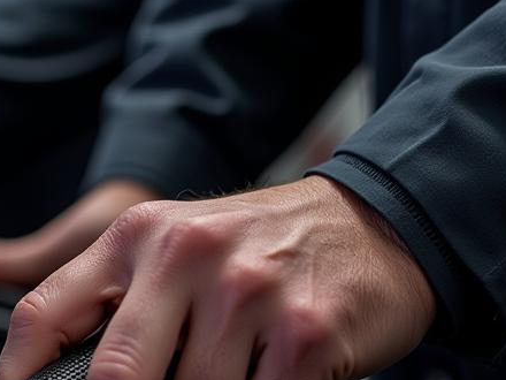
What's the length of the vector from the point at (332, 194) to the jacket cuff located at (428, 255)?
4.4 cm.

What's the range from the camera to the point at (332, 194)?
81.9 cm.

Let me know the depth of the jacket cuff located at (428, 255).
81.3 cm.

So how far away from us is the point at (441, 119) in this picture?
82.9 cm.

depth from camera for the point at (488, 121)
83.4 cm.

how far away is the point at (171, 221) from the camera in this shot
78.1 cm.

